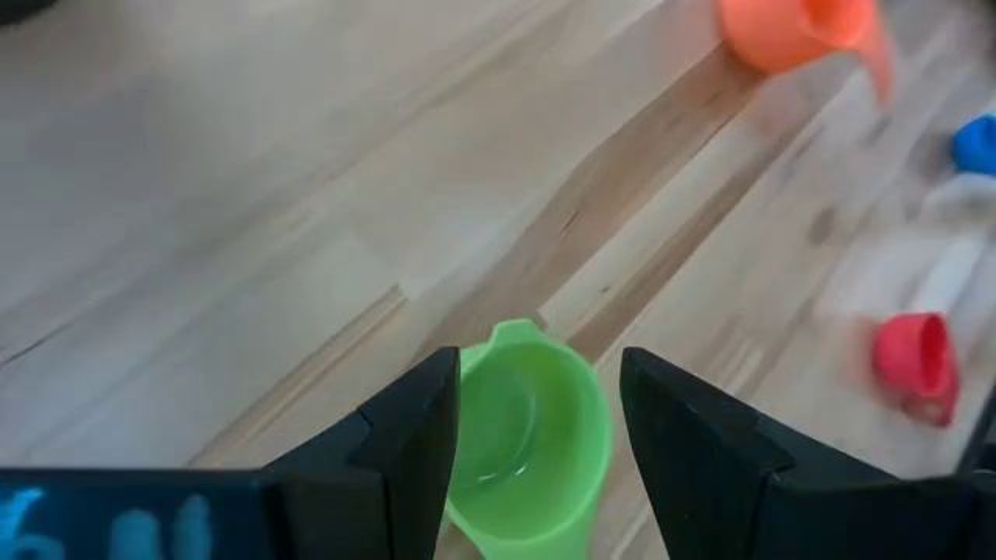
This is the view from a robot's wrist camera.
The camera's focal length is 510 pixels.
> How far is the orange cup @ (783, 31) from the fingertips, broken down into sideways, up-down and forward-back?
right by 16.3 centimetres, up by 9.7 centimetres, forward by 24.7 centimetres
> Am I, at my fingertips, closer than 10 centimetres to the green cup @ (534, 444)? True or false?
false
